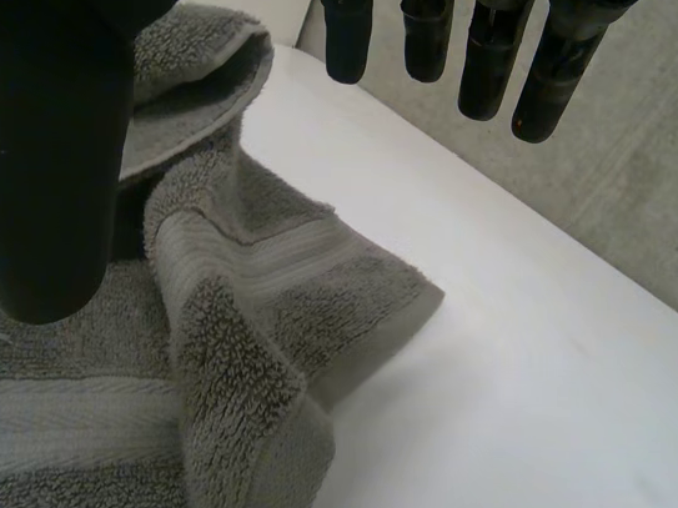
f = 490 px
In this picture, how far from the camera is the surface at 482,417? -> 10.4 inches
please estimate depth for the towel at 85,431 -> 7.0 inches
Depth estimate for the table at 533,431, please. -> 10.7 inches
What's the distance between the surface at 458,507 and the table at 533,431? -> 3.2 inches
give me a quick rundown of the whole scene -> A crumpled grey towel with ribbed bands lies on a smooth white tabletop. Black gripper fingers reach in from the top and left of the frame. Past the table edge at the upper right is a grey, concrete-looking surface.
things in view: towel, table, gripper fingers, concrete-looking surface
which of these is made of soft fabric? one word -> Towel
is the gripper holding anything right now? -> No, the fingers are open and don't appear to be gripping anything.
